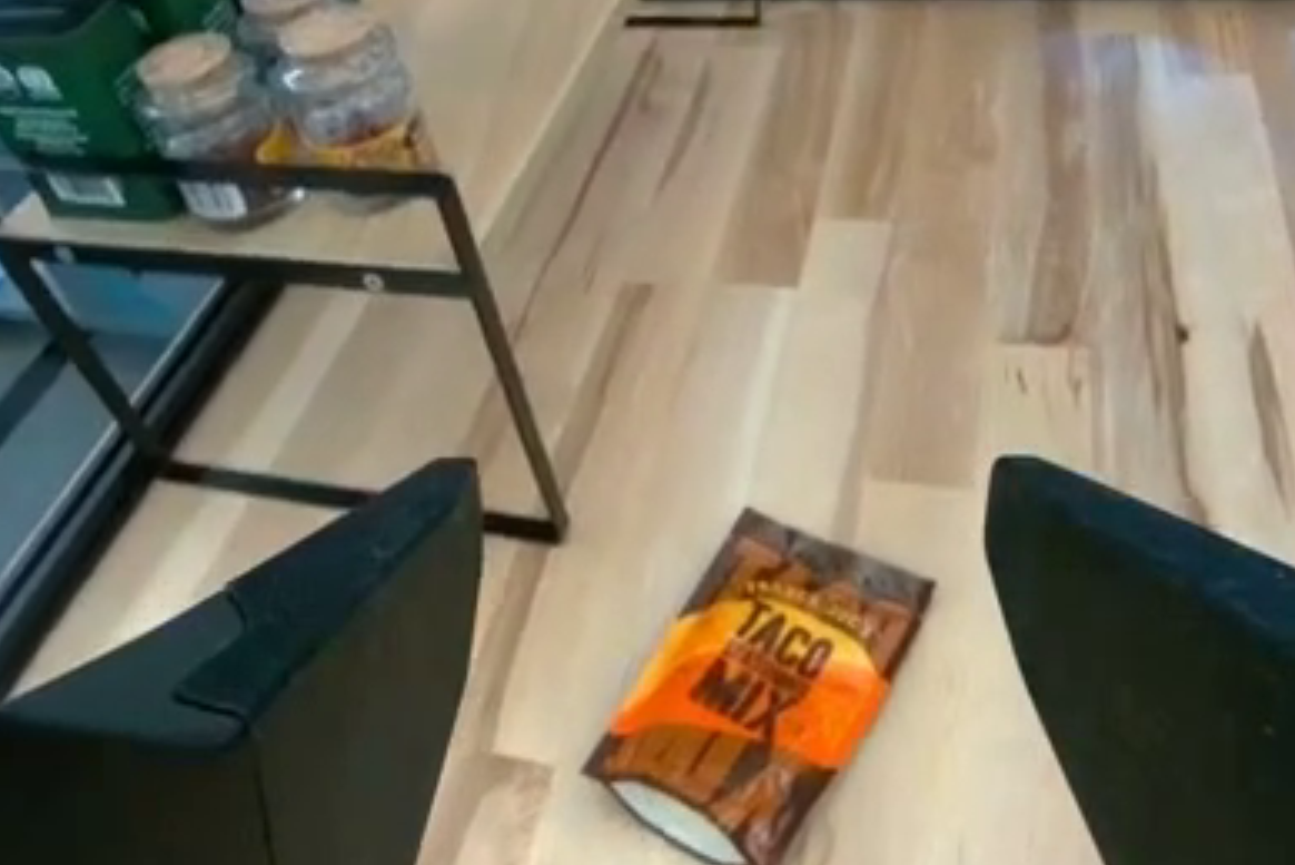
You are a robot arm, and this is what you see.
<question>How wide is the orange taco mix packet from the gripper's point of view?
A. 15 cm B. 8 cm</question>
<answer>B.</answer>
